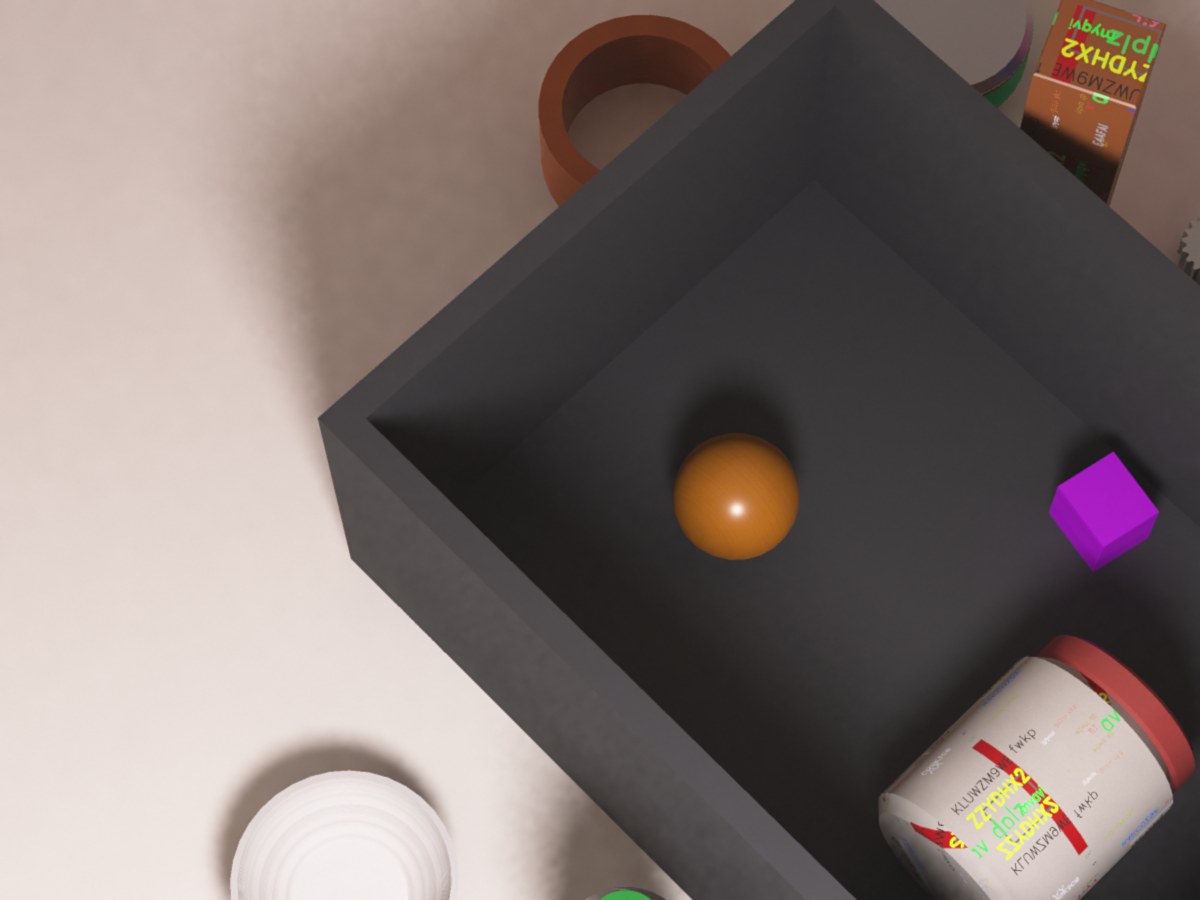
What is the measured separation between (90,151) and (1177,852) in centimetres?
60.5

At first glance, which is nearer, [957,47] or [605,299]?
[605,299]

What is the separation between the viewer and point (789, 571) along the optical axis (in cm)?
147.9

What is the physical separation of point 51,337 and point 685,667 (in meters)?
0.34

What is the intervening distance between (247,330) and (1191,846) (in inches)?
19.35

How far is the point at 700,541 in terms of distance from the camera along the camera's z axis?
1.45 metres

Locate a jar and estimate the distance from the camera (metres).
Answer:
[1039, 781], 1.349 metres

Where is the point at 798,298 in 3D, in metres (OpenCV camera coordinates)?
(0.093, -0.071, 1.528)

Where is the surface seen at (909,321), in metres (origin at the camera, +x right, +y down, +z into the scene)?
(0.144, -0.060, 1.523)

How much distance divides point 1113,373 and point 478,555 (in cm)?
31.5

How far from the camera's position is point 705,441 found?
1462 millimetres

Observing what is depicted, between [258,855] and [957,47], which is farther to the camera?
[957,47]

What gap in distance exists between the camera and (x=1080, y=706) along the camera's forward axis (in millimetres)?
1361

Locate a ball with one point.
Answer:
(736, 496)

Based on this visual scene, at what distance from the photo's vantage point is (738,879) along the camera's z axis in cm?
132.2

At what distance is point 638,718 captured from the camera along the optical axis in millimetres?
1280

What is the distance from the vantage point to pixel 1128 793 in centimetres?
136.0

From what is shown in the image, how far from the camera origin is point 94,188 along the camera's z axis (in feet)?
5.10
